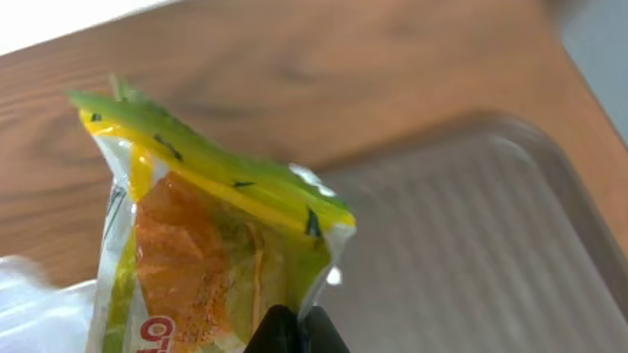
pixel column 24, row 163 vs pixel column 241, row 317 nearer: pixel column 241, row 317
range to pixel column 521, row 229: 0.356 meters
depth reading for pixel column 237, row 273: 0.100 meters
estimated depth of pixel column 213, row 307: 0.101 meters
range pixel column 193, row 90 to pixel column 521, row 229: 0.282 meters
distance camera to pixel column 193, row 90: 0.384 meters
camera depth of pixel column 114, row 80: 0.383 meters
